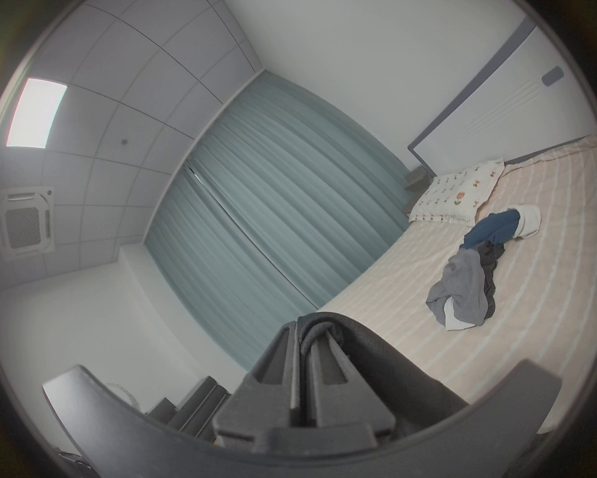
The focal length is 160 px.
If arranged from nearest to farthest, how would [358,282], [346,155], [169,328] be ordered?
[358,282] → [346,155] → [169,328]

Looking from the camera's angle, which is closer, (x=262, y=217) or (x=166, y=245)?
(x=262, y=217)

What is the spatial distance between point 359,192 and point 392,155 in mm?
535

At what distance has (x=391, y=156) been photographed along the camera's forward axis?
4.535 ft

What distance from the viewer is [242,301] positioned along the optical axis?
6.041 ft

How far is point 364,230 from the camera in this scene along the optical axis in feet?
4.957

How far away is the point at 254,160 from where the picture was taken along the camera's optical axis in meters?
1.659

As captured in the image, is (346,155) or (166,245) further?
(166,245)

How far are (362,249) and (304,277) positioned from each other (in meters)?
0.647

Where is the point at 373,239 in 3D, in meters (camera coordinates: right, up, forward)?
(0.750, 0.002, 1.500)

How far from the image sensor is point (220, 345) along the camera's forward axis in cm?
202.2

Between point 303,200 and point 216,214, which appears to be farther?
point 216,214

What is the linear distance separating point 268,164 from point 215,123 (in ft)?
3.535

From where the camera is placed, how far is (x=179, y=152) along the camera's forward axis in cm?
170.0

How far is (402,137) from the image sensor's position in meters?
1.076

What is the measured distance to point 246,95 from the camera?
1.604 m

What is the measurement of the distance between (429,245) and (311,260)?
108.8cm

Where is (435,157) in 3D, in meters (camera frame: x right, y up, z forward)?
(1.025, 0.607, 0.885)

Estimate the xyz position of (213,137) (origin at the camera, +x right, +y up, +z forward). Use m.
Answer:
(-1.101, 1.332, 1.739)

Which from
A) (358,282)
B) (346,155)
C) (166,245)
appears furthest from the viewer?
(166,245)

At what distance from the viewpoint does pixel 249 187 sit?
5.556 feet

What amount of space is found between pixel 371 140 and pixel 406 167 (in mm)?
456

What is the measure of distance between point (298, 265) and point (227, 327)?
4.590ft
